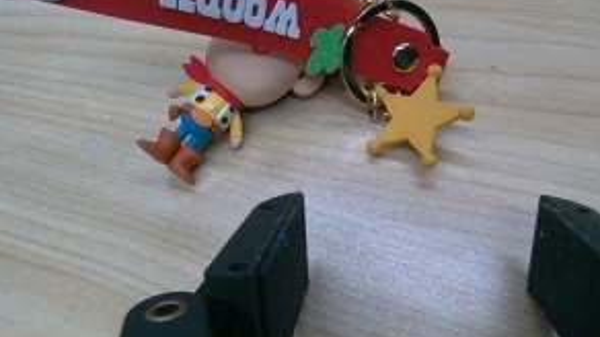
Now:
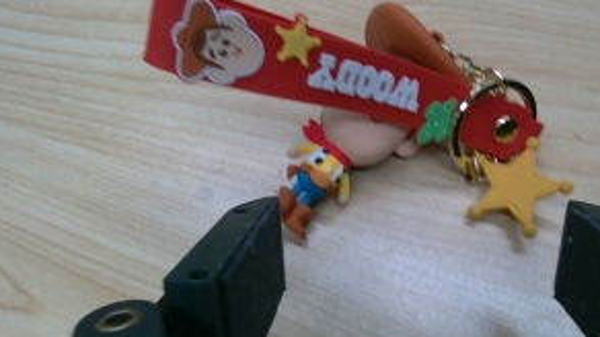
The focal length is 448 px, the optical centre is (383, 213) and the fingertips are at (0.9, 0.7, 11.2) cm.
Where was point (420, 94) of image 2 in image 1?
[300, 19]
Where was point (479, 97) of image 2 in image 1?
[366, 20]
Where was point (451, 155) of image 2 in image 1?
[346, 88]
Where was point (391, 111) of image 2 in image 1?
[270, 39]
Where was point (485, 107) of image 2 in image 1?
[378, 33]
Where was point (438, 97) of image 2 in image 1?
[323, 23]
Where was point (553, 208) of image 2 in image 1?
[459, 140]
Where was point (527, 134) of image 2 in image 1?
[428, 62]
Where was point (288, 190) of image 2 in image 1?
[171, 132]
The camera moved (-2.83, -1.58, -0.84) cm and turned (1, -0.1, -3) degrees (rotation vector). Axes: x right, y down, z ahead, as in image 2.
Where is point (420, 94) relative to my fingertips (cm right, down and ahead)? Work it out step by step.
In image 1: (300, 19)
Lens distortion: small
With the camera's turn undone = (300, 19) rotated by (-1, 0.1, 3) degrees = (311, 24)
Disparity in x = 311 − 420 = -109 px
Pixels from centre = 311 − 383 = -72 px
Depth = (focal length × move right − pixels from centre × move ahead) ÷ disparity = (448 × (-2.83) − (-72) × (-0.84)) ÷ (-109) = (-1267.84 − 60.48) ÷ (-109) = -1328.32 ÷ (-109) = 12.2 cm
Right of the camera = (x − centre x) × depth ÷ focal length = (420 − 383) × 12.2 ÷ 448 = 1.0 cm
Down from the camera = (y − centre y) × depth ÷ focal length = (94 − 213) × 12.2 ÷ 448 = -3.2 cm
Offset = (right, down, depth) − fingertips = (1.0, -3.2, 12.2) − (0.9, 0.7, 11.2) = (0.1, -3.9, 1.0) cm
Between the fingers? no
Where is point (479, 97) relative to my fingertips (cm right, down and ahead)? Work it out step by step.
In image 1: (366, 20)
Lens distortion: small
With the camera's turn undone = (366, 20) rotated by (-1, 0.1, 3) degrees = (377, 29)
Disparity in x = 377 − 479 = -102 px
Pixels from centre = 377 − 383 = -6 px
Depth = (focal length × move right − pixels from centre × move ahead) ÷ disparity = (448 × (-2.83) − (-6) × (-0.84)) ÷ (-102) = (-1267.84 − 5.04) ÷ (-102) = -1272.88 ÷ (-102) = 12.5 cm
Right of the camera = (x − centre x) × depth ÷ focal length = (479 − 383) × 12.5 ÷ 448 = 2.7 cm
Down from the camera = (y − centre y) × depth ÷ focal length = (97 − 213) × 12.5 ÷ 448 = -3.2 cm
Offset = (right, down, depth) − fingertips = (2.7, -3.2, 12.5) − (0.9, 0.7, 11.2) = (1.8, -3.9, 1.3) cm
Between the fingers? no
